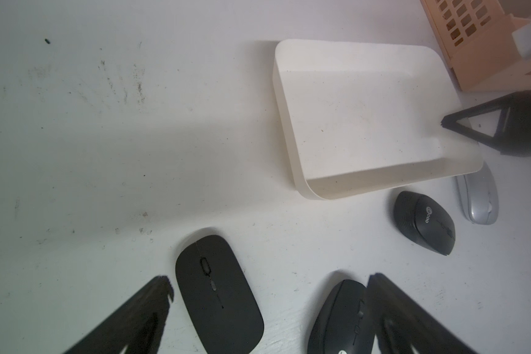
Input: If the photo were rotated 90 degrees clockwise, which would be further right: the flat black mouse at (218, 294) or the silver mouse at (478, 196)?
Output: The silver mouse
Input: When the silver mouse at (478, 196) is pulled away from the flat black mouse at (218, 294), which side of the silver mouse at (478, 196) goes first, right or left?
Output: Right
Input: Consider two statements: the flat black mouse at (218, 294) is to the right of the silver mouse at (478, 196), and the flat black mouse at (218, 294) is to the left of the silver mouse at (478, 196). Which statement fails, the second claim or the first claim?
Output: The first claim
